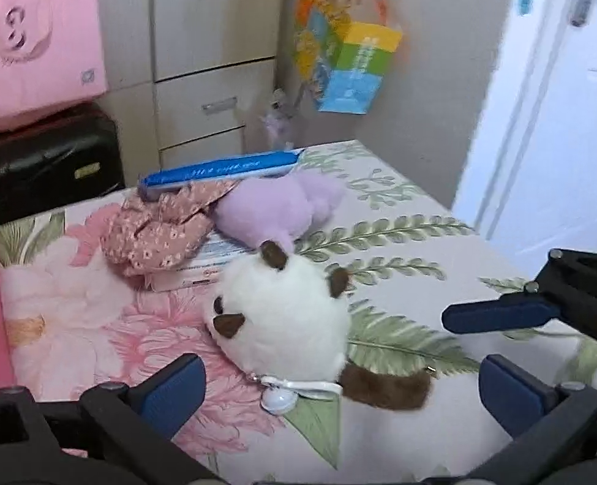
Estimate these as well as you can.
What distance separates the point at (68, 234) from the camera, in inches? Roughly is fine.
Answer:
14
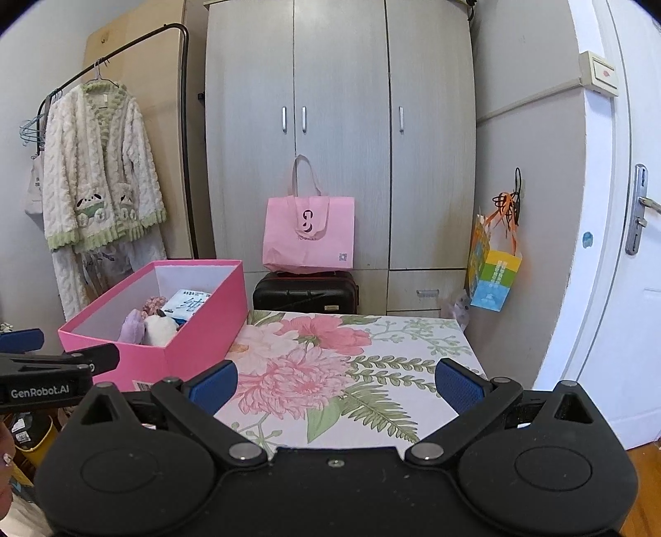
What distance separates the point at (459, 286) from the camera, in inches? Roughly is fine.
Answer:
49
